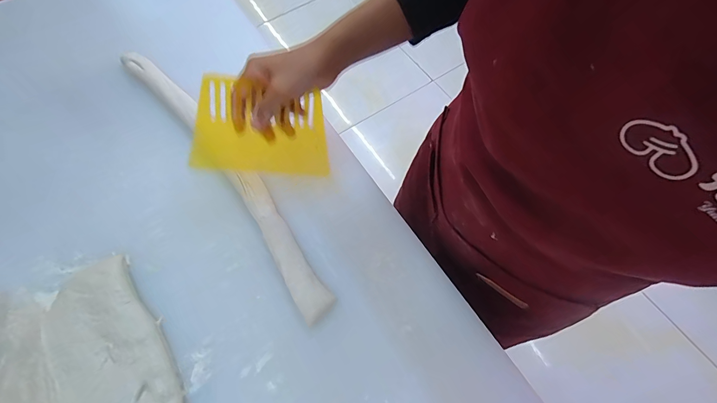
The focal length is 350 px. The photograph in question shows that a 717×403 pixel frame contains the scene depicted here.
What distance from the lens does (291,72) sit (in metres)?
0.36

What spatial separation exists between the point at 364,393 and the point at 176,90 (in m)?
0.55

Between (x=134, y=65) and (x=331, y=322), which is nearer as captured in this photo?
(x=331, y=322)

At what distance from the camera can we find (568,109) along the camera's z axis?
7.27 inches

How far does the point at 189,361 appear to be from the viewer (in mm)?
398

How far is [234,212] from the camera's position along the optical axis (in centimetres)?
46.1

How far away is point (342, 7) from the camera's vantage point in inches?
76.43

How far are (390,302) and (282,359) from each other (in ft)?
0.46

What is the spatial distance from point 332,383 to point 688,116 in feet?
1.23

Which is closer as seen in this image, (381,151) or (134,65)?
(134,65)

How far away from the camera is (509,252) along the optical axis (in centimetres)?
33.6

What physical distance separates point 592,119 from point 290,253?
33.7 cm

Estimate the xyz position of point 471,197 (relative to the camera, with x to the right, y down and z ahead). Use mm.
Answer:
(110, -4, 337)

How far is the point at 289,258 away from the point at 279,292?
0.04m

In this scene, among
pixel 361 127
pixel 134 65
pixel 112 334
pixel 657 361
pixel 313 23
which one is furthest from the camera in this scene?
pixel 313 23

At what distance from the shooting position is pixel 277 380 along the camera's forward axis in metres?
0.39

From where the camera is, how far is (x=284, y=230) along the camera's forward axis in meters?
0.44

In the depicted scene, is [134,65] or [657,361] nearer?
[657,361]

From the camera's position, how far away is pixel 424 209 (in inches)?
19.75

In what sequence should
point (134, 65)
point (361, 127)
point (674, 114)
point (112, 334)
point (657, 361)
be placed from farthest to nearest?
point (361, 127), point (134, 65), point (112, 334), point (657, 361), point (674, 114)

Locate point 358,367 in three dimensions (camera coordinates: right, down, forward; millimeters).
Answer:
(0, 187, 390)

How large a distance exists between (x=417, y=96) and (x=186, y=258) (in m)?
1.23

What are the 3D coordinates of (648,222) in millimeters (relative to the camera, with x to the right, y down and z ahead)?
(149, 11, 179)
